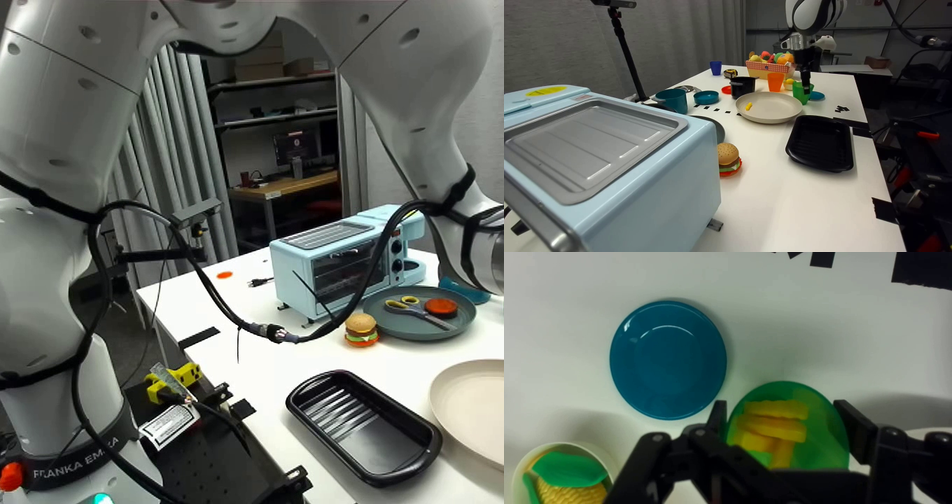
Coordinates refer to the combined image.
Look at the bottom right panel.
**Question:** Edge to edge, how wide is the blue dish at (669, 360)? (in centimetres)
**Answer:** 9.8 cm

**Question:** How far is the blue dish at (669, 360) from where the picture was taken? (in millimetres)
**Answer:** 216 mm

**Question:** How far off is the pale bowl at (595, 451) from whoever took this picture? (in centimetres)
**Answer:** 20.7 cm

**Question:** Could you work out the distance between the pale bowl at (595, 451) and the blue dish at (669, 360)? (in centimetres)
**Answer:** 9.4 cm

